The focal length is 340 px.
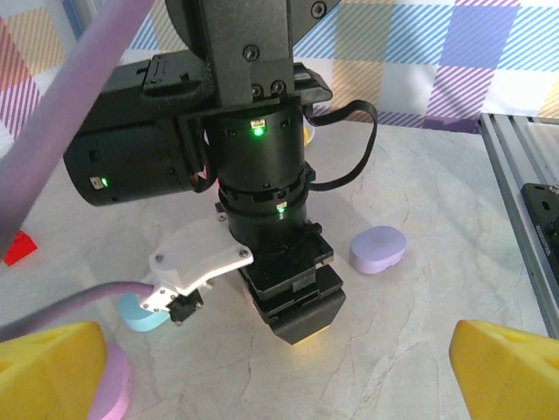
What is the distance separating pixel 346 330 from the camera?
297 mm

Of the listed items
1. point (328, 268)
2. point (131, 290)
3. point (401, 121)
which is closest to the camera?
point (131, 290)

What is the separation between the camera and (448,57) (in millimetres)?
556

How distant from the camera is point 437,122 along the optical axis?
0.626 metres

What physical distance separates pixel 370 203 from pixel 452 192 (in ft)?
0.358

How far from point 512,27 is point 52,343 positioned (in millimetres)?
668

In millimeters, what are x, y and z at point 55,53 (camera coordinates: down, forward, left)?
(-284, 614, 397)

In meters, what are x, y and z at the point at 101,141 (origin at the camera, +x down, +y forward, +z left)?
(-0.035, 0.170, 0.086)

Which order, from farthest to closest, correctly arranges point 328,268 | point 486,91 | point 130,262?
1. point 486,91
2. point 130,262
3. point 328,268

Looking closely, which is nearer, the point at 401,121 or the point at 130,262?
the point at 130,262

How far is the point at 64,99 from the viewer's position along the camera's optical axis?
0.212ft

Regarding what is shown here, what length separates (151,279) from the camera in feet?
0.772

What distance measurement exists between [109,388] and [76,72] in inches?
9.77

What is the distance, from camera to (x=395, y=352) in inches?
11.05

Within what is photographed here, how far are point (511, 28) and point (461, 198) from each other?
29.8 cm

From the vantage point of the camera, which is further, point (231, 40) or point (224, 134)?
point (224, 134)

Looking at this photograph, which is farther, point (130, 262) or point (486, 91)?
point (486, 91)

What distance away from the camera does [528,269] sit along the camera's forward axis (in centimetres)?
34.1

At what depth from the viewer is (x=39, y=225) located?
41.2 cm

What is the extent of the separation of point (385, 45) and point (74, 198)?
1.751 feet

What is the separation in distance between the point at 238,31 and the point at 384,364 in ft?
0.853

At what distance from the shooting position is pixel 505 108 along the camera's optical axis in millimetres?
581

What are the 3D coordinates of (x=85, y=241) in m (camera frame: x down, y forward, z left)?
(0.034, 0.389, 0.216)
